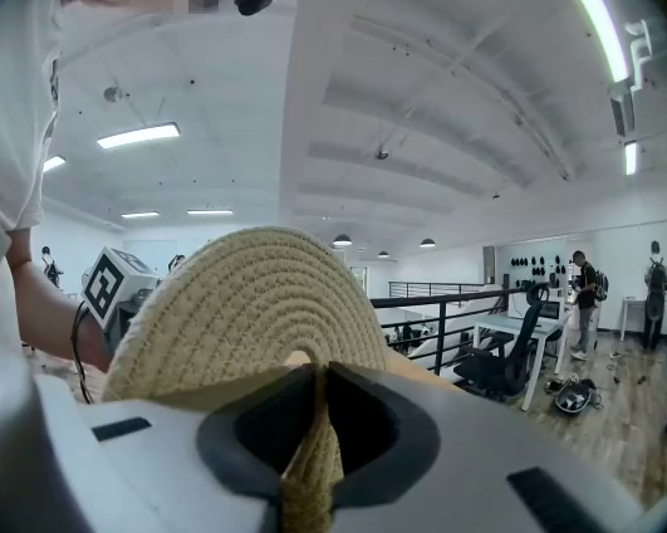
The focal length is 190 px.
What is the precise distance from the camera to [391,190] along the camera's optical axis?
5.06 m

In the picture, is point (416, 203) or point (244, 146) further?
point (416, 203)

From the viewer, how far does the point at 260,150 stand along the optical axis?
10.460ft

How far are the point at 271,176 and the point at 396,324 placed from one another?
13.889ft

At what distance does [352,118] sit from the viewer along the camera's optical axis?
8.566 feet

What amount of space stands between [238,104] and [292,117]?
2096mm

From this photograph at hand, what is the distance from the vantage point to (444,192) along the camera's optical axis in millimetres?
4936

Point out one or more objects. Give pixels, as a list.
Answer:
- lid (254, 307)

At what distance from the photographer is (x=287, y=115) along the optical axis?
3.050 feet

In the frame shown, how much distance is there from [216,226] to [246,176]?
6.852 ft

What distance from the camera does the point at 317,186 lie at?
477.7 centimetres

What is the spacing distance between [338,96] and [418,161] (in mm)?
2462

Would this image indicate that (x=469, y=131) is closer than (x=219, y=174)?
Yes

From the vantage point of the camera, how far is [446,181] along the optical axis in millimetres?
4317

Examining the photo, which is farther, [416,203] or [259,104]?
[416,203]

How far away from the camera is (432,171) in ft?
13.40

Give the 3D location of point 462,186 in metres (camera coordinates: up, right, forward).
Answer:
(2.186, 3.549, 4.489)

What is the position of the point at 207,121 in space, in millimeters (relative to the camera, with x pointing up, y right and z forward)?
(2314, -1928, 2206)
